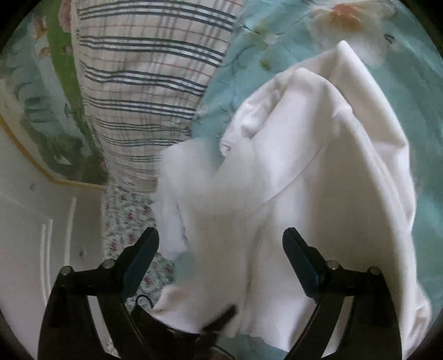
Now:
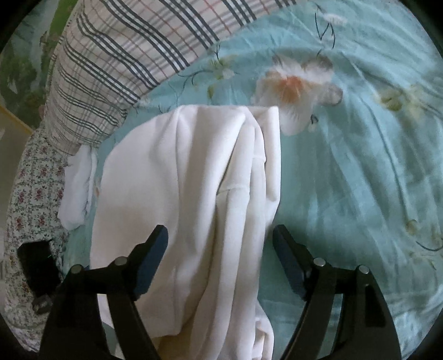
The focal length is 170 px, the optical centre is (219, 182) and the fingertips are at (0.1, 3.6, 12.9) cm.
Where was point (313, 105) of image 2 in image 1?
[378, 24]
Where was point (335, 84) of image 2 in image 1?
out of view
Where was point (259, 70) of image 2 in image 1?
[299, 18]
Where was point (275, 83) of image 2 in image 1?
[327, 20]
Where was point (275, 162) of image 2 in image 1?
[383, 102]
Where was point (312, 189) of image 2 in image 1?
[435, 115]
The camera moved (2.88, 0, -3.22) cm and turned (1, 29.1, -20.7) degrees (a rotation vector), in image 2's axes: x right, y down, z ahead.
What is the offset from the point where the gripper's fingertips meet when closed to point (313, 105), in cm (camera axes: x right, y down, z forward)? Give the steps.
Match in image 1: (378, 24)
Lens distortion: too large to triangulate
Estimated depth ≈ 12.5 cm
Right of the camera ≈ 8.4 cm
Down from the camera ≈ -6.9 cm
Offset = (right, down, depth) - fingertips = (8.4, -6.9, 12.5) - (0.1, 3.6, 12.9) = (8.3, -10.5, -0.4) cm
Is that point where the fingertips would close? no
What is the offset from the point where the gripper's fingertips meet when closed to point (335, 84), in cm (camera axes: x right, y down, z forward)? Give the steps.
Match in image 1: out of view, so can't triangulate
Estimated depth ≈ 11.1 cm
Right of the camera ≈ 10.7 cm
Down from the camera ≈ -9.1 cm
Offset = (right, down, depth) - fingertips = (10.7, -9.1, 11.1) - (0.1, 3.6, 12.9) = (10.6, -12.7, -1.8) cm
Is that point where the fingertips would close? no
